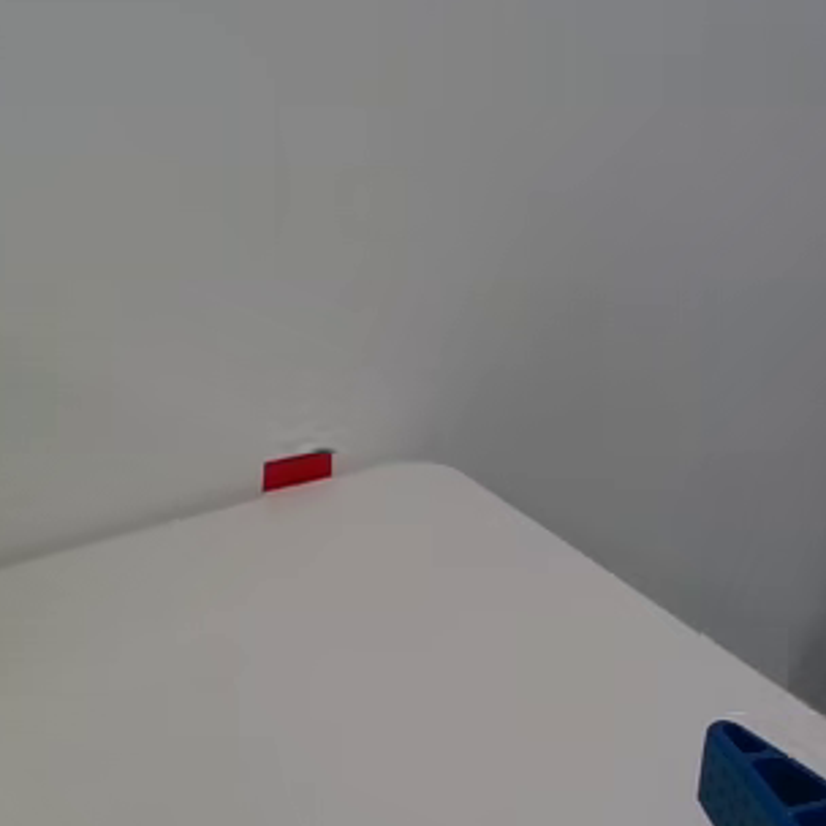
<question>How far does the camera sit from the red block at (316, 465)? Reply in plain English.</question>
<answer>The image puts the red block at (316, 465) at a depth of 639 mm.</answer>
